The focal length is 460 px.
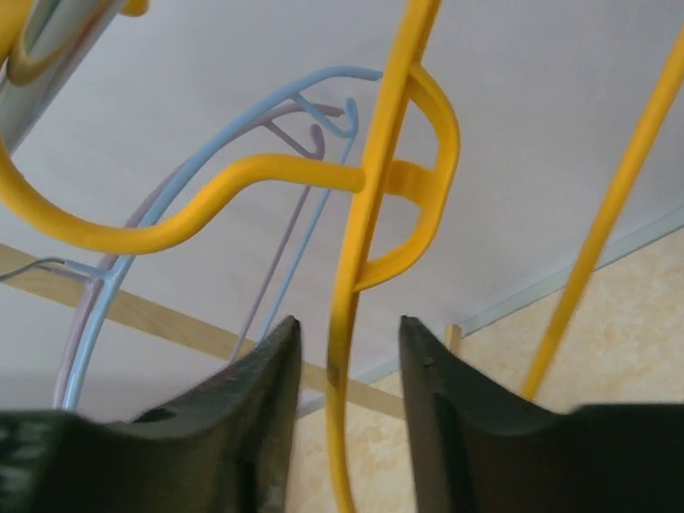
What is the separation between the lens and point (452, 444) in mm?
69

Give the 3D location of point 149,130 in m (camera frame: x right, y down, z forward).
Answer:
(-0.166, -0.108, 0.407)

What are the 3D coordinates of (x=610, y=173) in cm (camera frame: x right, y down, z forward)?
(29.2, -9.0, 48.4)

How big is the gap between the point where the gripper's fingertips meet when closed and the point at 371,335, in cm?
55.5

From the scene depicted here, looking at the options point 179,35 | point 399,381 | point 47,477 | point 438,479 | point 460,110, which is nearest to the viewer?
point 47,477

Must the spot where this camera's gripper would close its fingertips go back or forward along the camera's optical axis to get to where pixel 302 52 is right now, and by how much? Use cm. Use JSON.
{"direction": "forward", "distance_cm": 21.8}

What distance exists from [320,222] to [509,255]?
248 millimetres

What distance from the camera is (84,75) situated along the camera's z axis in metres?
0.37

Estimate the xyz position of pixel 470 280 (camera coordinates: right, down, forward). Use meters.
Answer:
(0.173, 0.032, 0.609)

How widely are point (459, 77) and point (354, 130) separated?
0.10 m

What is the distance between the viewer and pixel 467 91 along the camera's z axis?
402 mm

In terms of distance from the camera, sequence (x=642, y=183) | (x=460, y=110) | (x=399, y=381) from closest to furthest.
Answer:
(x=460, y=110), (x=642, y=183), (x=399, y=381)

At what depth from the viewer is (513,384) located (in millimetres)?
569

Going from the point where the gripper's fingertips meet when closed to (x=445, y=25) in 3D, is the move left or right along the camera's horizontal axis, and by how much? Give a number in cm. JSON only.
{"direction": "right", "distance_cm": 7.7}

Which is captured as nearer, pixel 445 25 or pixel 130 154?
pixel 445 25

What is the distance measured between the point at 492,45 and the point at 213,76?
0.748ft

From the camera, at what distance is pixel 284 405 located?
106mm

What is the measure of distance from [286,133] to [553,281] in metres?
0.40

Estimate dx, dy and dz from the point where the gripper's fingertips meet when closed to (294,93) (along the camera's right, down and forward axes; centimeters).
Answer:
(-4.4, -15.9, 24.3)

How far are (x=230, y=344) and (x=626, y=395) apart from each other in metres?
0.41

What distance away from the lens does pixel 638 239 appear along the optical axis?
1.754 feet

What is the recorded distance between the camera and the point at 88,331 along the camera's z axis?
26.5 cm

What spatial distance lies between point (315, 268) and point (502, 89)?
29.1 centimetres

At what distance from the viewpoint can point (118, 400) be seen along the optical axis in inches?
30.92

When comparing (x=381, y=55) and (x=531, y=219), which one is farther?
(x=531, y=219)

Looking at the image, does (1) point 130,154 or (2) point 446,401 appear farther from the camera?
(1) point 130,154

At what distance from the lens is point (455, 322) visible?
665 mm
